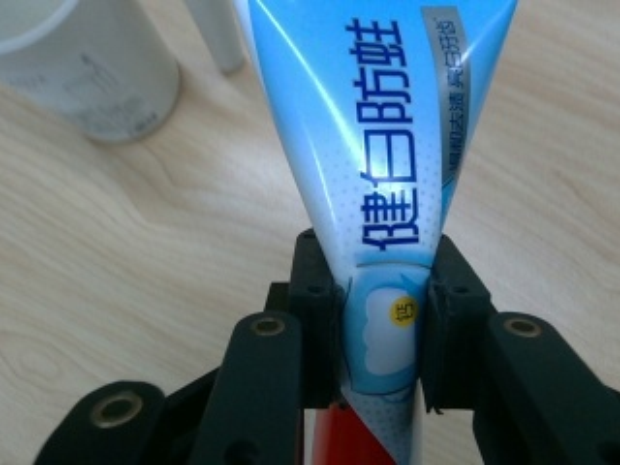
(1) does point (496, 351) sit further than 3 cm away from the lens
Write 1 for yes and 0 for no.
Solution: 1
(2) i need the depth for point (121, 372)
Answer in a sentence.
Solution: Point (121, 372) appears at a camera distance of 22.8 cm.
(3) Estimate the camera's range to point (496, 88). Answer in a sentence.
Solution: The z-distance from the camera to point (496, 88) is 24.0 cm.
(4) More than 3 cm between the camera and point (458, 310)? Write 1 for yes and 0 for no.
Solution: 1
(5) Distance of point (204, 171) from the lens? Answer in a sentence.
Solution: From the viewpoint of this photo, point (204, 171) is 24.4 cm away.
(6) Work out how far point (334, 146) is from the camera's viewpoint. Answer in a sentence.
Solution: The camera sees point (334, 146) at a depth of 7.6 cm.
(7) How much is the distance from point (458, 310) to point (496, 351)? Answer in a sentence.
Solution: The Euclidean distance from point (458, 310) to point (496, 351) measures 1.0 cm.
